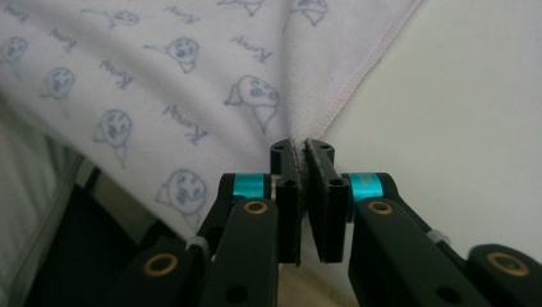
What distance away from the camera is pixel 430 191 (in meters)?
0.107

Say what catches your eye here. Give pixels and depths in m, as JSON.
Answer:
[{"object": "cloth", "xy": [193, 77], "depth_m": 0.134}]

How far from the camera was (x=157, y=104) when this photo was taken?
0.131 metres

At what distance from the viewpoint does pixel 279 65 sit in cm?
13.2

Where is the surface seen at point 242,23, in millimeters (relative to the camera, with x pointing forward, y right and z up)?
(164, -17, 77)

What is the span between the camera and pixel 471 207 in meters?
0.102

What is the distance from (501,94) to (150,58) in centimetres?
17.0

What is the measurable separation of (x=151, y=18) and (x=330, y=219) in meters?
0.174

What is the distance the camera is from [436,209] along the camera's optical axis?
4.07 inches

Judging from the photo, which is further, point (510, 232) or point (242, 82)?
point (242, 82)

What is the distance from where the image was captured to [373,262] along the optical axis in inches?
2.29

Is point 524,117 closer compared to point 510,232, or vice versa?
point 510,232

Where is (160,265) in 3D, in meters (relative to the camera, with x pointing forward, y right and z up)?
(0.056, -0.022, -0.023)

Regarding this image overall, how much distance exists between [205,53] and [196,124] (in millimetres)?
46

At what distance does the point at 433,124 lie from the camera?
12.0cm

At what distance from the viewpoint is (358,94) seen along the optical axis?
115 mm

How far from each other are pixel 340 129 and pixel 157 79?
92mm

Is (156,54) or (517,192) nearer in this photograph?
(517,192)
